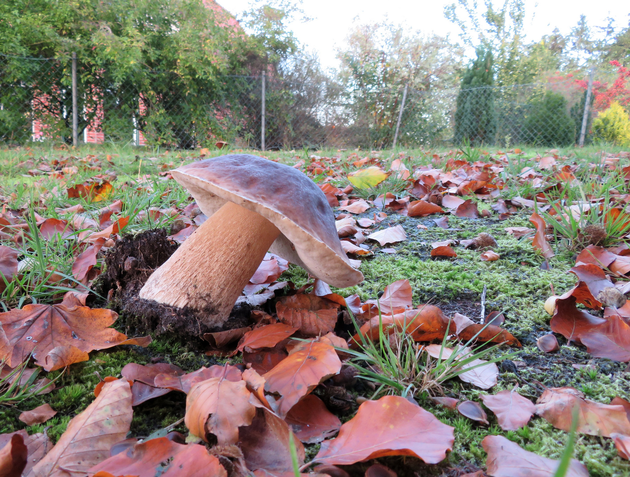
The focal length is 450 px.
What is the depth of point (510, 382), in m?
0.251
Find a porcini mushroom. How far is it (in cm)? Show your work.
Location: (247, 234)
Edges: (141, 290), (324, 198)
Size in the image = sqrt((324 - 141)^2 + (290 - 198)^2) = 205 px
True size ≈ 13.9 cm
Depth = focal length * true size / size in the image = 450 * 13.9 / 205 = 30.5 cm
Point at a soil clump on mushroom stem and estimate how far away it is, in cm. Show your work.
Location: (134, 277)
Edges: (107, 252), (208, 332)
Size in the image = sqrt((208 - 107)^2 + (332 - 252)^2) = 129 px
True size ≈ 9.6 cm
Depth = focal length * true size / size in the image = 450 * 9.6 / 129 = 33.5 cm
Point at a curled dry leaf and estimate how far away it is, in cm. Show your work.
Location: (389, 433)
Edges: (322, 442), (452, 427)
Size in the image = sqrt((452 - 322)^2 + (442 - 427)^2) = 131 px
True size ≈ 5.9 cm
Depth = focal length * true size / size in the image = 450 * 5.9 / 131 = 20.3 cm
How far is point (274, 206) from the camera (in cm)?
25.5
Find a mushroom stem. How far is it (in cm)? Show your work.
Location: (213, 264)
Edges: (168, 304), (263, 217)
Size in the image = sqrt((263 - 168)^2 + (304 - 217)^2) = 129 px
True size ≈ 9.0 cm
Depth = focal length * true size / size in the image = 450 * 9.0 / 129 = 31.4 cm
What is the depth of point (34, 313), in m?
0.283
